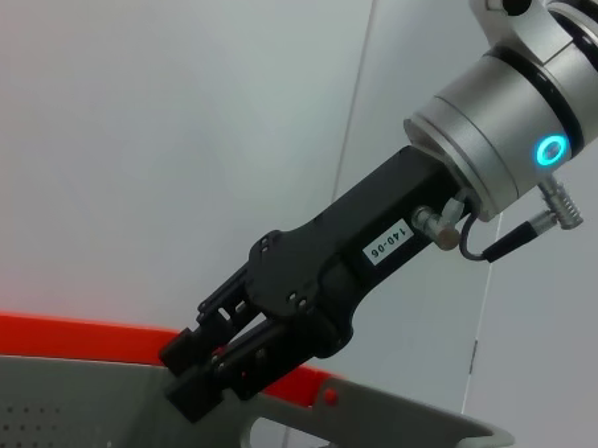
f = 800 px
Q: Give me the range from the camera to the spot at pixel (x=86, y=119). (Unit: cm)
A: 48.8 centimetres.
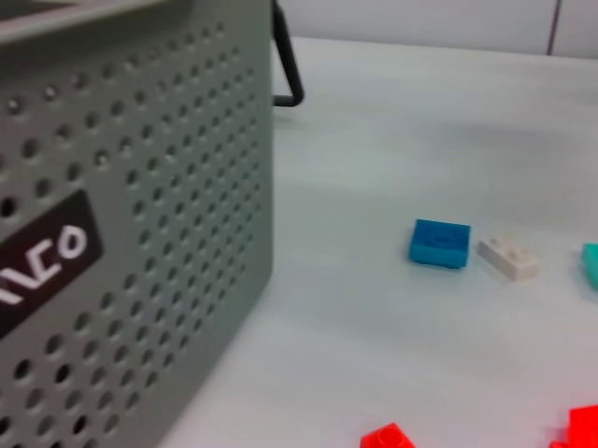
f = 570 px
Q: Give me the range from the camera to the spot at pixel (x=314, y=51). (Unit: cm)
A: 75.0 centimetres.
